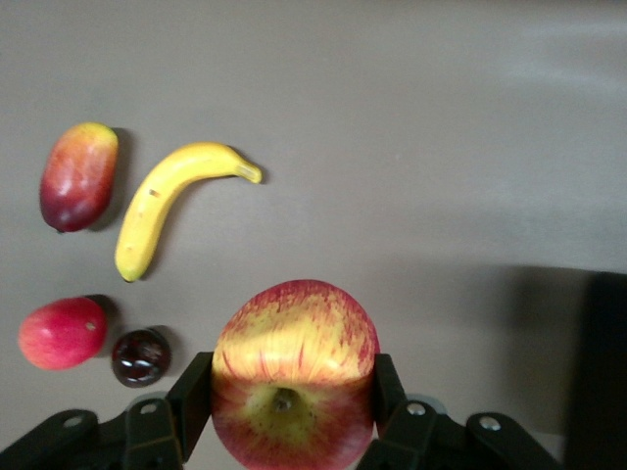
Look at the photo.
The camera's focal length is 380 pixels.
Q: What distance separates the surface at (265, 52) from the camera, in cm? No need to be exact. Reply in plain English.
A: Relative to the camera, the surface at (265, 52) sits at a depth of 41 cm.
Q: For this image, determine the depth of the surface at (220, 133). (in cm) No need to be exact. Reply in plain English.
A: The surface at (220, 133) sits 42 cm from the camera.
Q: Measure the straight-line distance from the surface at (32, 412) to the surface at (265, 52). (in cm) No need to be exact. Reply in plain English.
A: Between the surface at (32, 412) and the surface at (265, 52), the distance is 51 cm.
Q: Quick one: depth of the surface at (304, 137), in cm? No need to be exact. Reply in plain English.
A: Seen from the camera, the surface at (304, 137) lies at a depth of 41 cm.
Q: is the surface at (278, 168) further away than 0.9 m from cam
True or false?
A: False.
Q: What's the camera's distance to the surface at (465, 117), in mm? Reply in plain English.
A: From where the picture was taken, the surface at (465, 117) is about 393 mm away.
